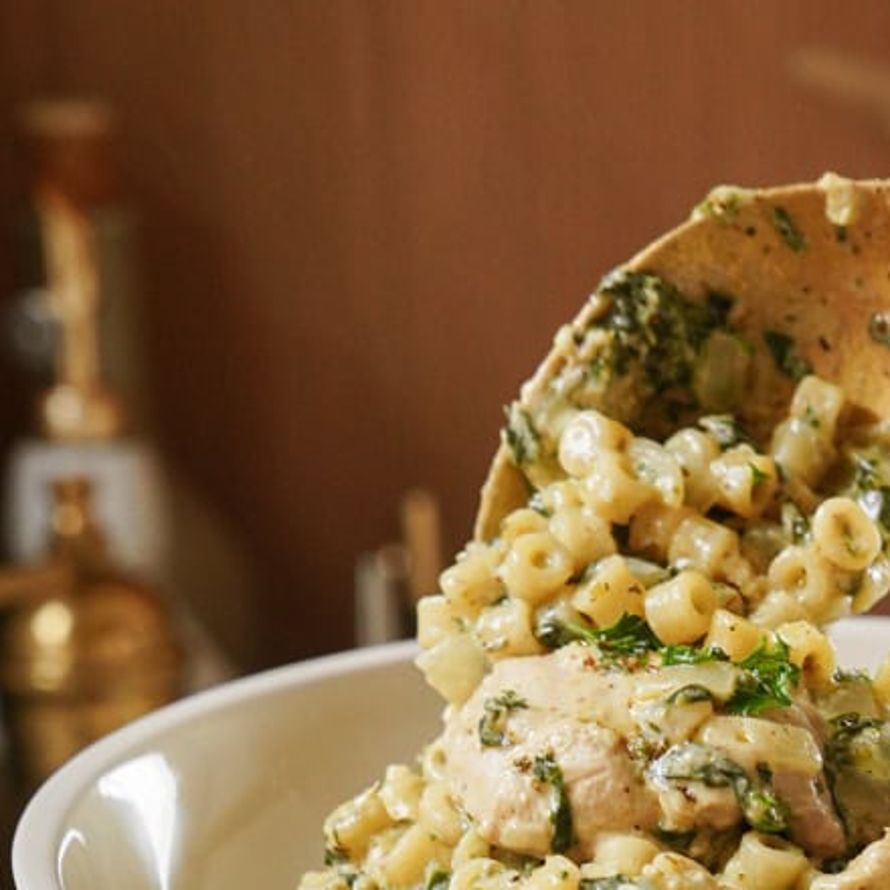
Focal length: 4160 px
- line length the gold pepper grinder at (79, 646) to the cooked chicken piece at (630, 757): 392 mm
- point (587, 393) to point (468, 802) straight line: 76 mm
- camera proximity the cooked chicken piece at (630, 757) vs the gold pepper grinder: The cooked chicken piece
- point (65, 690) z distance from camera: 922 mm
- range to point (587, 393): 605 mm
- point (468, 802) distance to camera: 562 mm
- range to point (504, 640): 581 mm
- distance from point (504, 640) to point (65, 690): 361 mm
